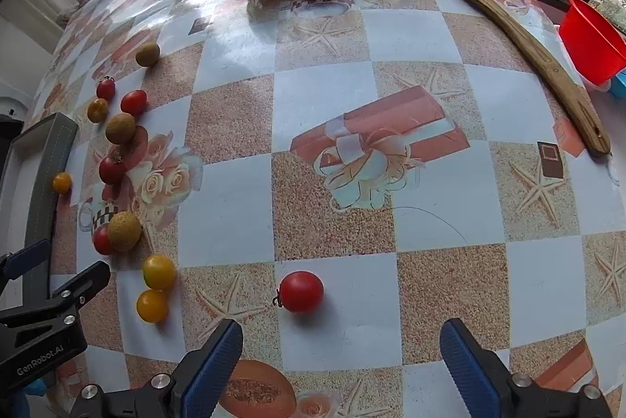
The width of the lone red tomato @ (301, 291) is 2.2 cm.
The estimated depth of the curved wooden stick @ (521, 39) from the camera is 13.8 cm.
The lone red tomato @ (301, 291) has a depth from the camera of 13.2 cm.
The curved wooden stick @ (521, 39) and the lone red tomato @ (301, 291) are 24.4 cm apart.
